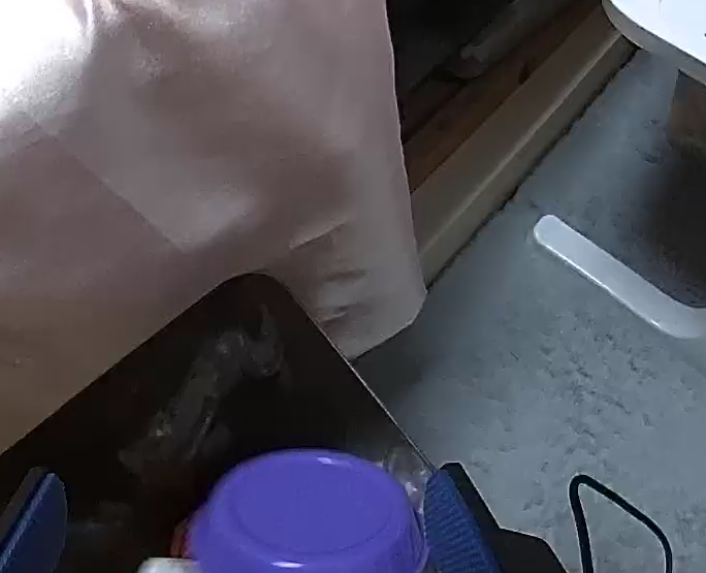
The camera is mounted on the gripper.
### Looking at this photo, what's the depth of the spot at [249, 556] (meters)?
0.164 meters

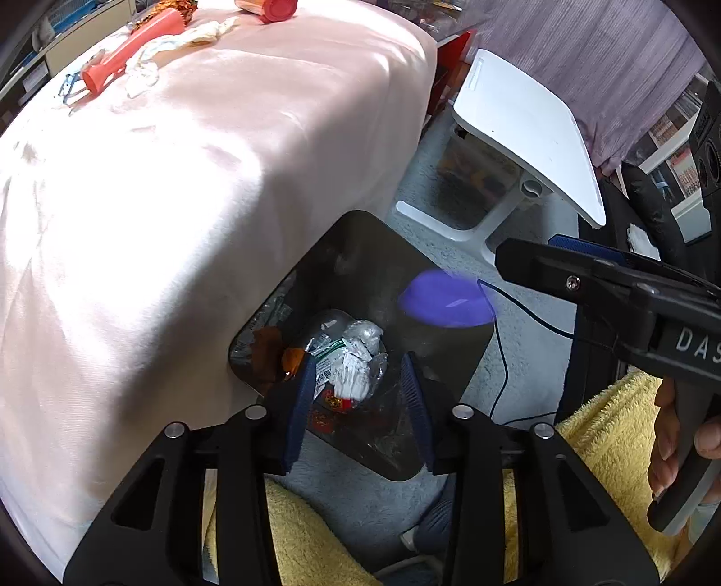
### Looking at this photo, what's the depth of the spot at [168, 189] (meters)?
0.075 meters

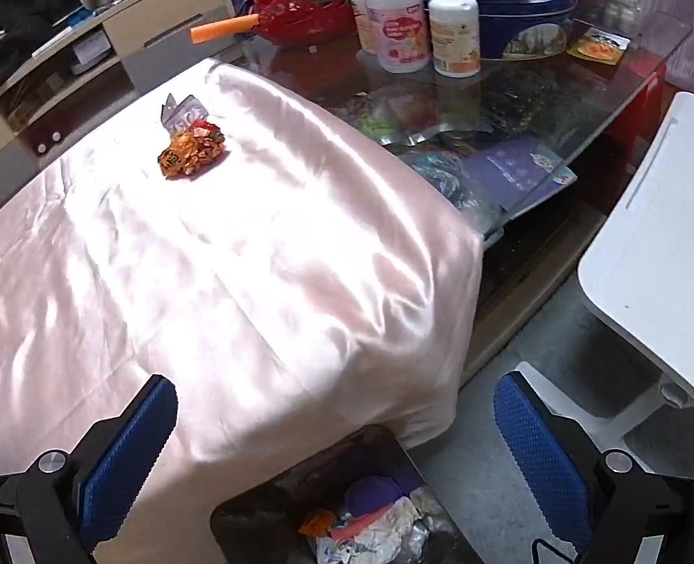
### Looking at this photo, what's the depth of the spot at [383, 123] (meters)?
0.350 meters

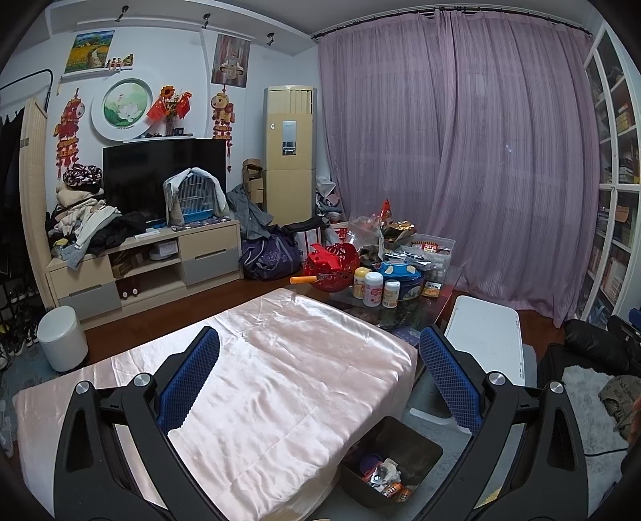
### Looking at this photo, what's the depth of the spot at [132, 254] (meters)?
1.312 meters

